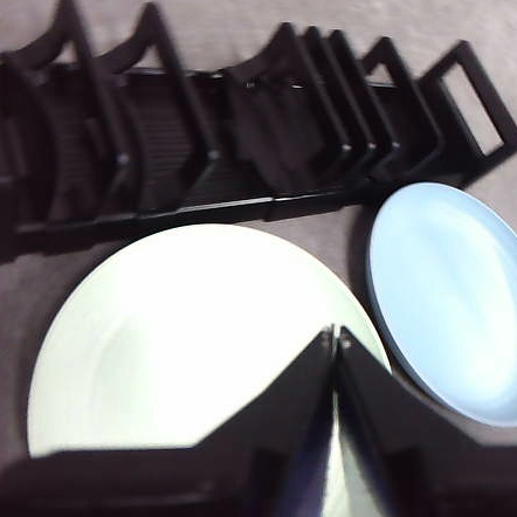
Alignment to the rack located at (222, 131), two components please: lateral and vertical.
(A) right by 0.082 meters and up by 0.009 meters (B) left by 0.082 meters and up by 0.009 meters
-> B
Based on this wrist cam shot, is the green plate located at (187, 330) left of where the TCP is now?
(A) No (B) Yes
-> B
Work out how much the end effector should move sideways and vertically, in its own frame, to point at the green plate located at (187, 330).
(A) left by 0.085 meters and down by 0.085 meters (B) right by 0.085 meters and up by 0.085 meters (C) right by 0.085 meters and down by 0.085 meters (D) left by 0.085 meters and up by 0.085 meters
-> A
